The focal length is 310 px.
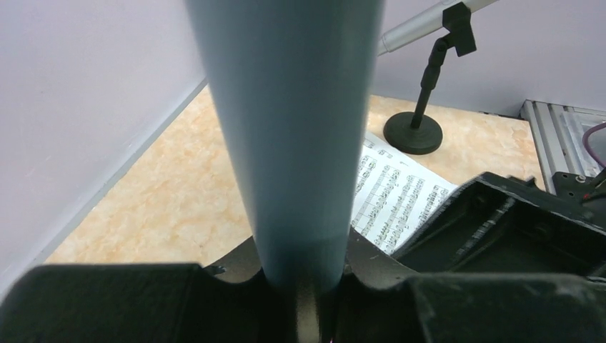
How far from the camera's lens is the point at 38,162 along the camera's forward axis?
437 millimetres

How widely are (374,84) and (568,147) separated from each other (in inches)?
15.70

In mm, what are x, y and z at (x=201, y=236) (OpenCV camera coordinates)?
(-158, 97, 460)

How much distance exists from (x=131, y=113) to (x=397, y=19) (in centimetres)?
55.3

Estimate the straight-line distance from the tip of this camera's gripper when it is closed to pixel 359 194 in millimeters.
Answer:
366

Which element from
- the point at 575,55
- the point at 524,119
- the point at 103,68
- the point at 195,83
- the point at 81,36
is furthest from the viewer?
the point at 195,83

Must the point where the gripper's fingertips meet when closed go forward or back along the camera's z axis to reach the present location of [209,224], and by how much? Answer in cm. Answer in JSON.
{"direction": "forward", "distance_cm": 32.4}

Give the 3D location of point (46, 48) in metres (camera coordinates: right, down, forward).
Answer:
(-0.359, -0.168, 0.419)

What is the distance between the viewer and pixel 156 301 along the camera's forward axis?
3.2cm

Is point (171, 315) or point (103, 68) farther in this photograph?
point (103, 68)

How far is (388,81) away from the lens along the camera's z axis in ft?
2.356

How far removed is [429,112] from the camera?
2.119ft

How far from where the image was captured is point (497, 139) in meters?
0.587

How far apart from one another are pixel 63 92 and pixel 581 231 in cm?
59.1

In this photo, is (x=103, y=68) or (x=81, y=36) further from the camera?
(x=103, y=68)

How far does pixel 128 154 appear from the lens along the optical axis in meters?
0.577

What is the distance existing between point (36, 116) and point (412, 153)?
58.7 cm

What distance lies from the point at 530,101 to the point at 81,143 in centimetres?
87.3

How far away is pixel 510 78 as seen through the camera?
642mm

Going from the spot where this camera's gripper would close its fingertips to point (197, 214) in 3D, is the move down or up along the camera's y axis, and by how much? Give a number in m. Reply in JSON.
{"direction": "down", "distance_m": 0.049}

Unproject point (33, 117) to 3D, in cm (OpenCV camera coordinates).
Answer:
(-37.8, -7.4, 42.0)

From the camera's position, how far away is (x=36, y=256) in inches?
17.53

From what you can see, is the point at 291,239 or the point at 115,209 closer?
the point at 291,239

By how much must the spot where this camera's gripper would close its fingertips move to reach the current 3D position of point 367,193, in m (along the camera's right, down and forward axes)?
(0.098, 0.016, 0.357)

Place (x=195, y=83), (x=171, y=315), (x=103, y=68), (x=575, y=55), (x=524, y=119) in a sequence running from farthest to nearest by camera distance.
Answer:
(x=195, y=83) → (x=524, y=119) → (x=575, y=55) → (x=103, y=68) → (x=171, y=315)

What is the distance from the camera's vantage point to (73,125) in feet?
1.561

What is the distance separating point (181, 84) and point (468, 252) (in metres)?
0.702
